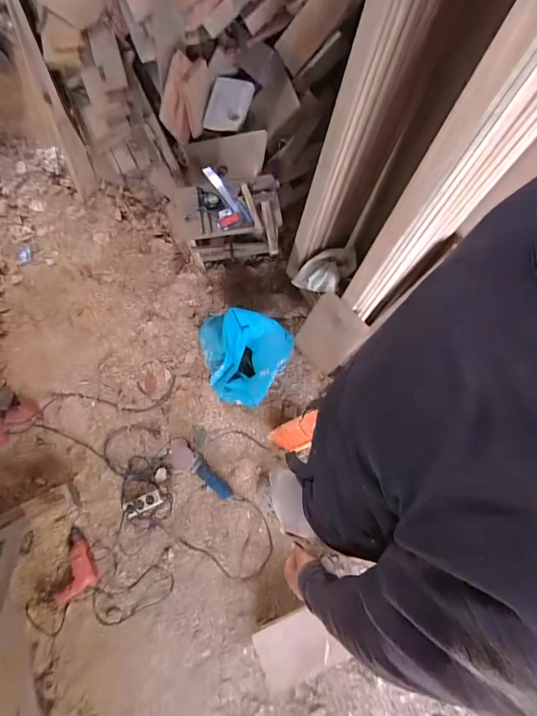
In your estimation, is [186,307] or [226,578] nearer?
[226,578]

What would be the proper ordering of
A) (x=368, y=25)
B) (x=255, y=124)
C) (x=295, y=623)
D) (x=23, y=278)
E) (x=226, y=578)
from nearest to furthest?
(x=368, y=25) < (x=295, y=623) < (x=226, y=578) < (x=255, y=124) < (x=23, y=278)

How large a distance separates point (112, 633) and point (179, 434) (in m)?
0.822

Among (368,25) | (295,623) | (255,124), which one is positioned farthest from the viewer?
(255,124)

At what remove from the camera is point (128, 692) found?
4.355 feet

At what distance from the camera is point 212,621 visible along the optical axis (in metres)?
1.395

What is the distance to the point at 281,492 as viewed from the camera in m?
0.708

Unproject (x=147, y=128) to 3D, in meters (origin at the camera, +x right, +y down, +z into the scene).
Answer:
(-0.572, -1.081, 1.655)

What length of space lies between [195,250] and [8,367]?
1072 mm

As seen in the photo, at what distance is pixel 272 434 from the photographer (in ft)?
4.791

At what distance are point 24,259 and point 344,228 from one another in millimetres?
1694

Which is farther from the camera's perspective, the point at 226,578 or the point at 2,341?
the point at 2,341

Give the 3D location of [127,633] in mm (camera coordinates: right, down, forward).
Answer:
(-573, 1124, 1378)

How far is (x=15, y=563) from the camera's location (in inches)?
53.35

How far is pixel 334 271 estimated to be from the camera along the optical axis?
1.522 meters

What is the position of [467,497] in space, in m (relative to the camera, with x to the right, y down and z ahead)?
(0.085, 0.060, 0.147)

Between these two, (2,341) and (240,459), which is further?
(2,341)

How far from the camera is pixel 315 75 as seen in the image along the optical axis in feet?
4.637

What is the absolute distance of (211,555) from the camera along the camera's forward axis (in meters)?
1.445

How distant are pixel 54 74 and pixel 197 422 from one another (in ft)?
6.114

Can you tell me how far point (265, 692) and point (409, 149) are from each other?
2063mm

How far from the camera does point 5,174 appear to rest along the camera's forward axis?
6.682ft

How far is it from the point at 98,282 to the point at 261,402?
3.468 ft
